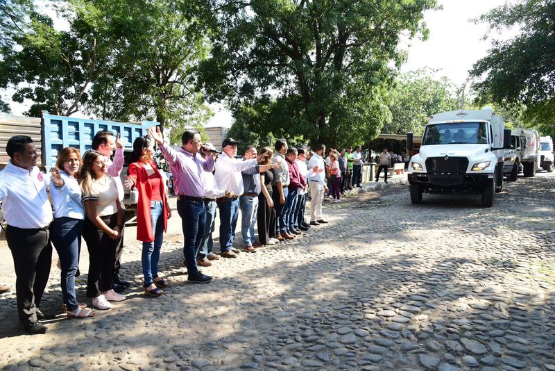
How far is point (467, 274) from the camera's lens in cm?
515

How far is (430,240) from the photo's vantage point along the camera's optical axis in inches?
282

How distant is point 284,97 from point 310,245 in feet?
37.4

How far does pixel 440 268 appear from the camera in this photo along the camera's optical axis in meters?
5.42

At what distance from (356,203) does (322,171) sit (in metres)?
4.52

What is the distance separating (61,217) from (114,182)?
0.66 meters

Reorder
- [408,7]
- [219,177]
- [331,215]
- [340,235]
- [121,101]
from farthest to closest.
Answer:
[121,101]
[408,7]
[331,215]
[340,235]
[219,177]

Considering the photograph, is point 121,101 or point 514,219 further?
point 121,101

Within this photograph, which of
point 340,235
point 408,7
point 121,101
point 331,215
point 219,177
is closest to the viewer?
point 219,177

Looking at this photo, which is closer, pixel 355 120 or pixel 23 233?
pixel 23 233

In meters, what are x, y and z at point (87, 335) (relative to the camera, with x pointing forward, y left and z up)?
(3.58, 1.68, -1.32)

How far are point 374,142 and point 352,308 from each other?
111ft

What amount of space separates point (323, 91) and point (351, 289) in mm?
11857

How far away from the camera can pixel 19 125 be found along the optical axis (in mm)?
8641

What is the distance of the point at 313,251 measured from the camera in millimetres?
6574

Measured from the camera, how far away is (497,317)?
3820mm

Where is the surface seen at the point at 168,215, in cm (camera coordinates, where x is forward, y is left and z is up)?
(492, 132, -37)

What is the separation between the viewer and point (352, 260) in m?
5.91

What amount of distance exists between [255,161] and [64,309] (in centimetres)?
311

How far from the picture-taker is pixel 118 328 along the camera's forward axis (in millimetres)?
3723

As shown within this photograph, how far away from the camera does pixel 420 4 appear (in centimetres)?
1589

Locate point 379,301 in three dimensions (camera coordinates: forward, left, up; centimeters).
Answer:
(425, -107, -122)

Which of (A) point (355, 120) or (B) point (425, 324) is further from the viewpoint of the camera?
(A) point (355, 120)
